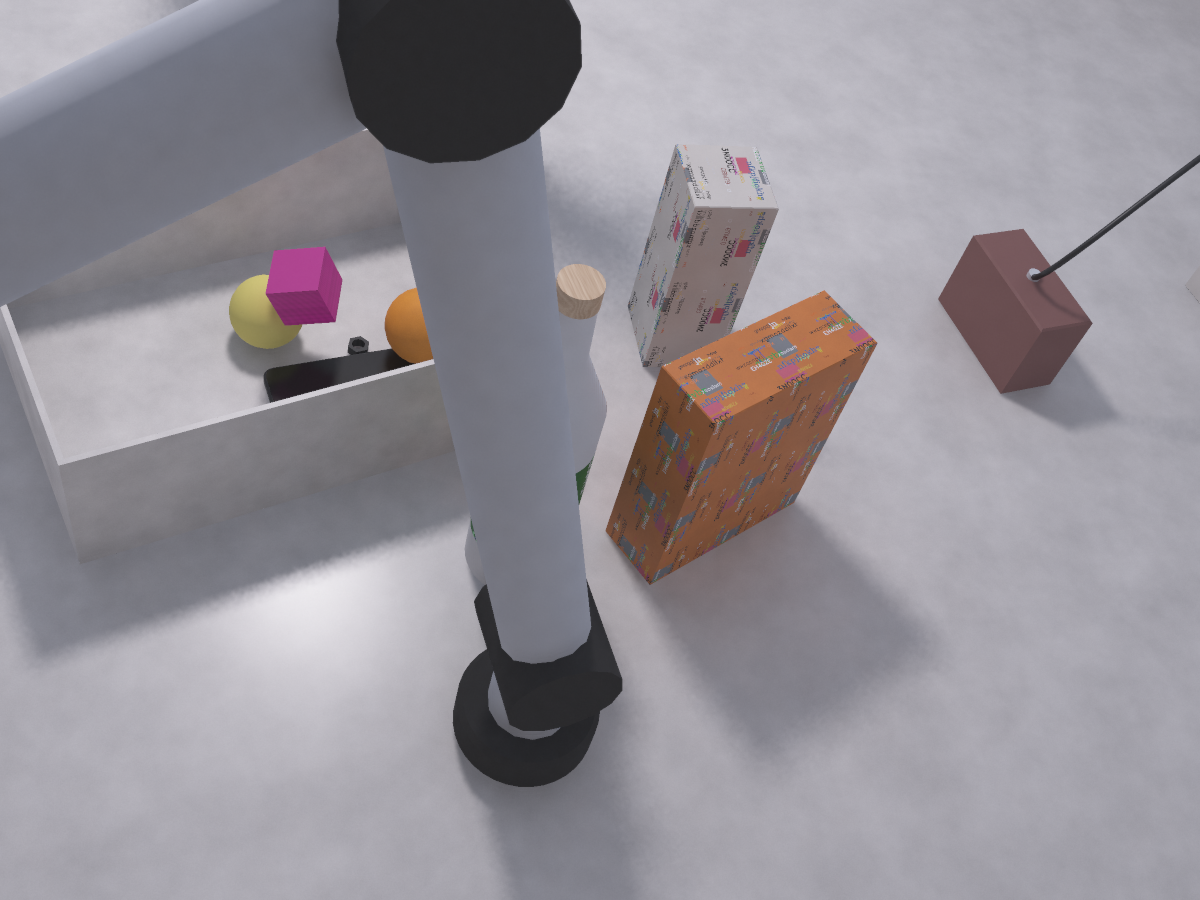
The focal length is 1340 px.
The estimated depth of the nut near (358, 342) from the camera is 112.9 cm.
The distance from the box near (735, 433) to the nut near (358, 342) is 37.2 cm.
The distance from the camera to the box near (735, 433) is 92.0 cm.
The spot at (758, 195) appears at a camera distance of 105.6 cm.
